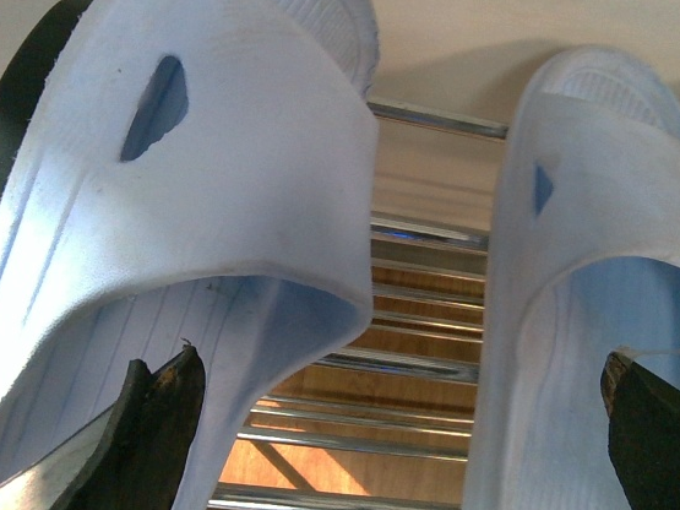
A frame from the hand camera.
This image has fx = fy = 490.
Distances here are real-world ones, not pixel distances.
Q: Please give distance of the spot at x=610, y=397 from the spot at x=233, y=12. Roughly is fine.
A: It's about 14 cm.
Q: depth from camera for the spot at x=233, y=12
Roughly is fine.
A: Somewhere near 14 cm.
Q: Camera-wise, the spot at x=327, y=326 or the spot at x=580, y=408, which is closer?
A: Pretty sure it's the spot at x=327, y=326.
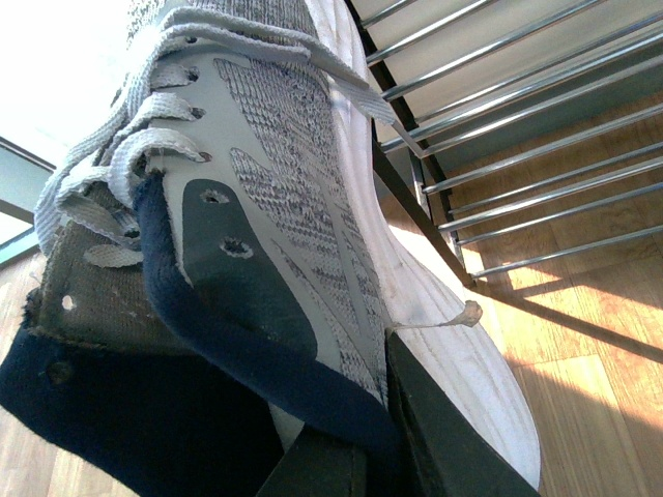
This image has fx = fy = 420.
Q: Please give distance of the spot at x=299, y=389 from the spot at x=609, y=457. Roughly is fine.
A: It's about 64 cm.
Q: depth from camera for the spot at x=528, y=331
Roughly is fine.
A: Somewhere near 62 cm.
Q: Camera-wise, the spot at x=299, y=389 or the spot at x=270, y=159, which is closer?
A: Pretty sure it's the spot at x=299, y=389.
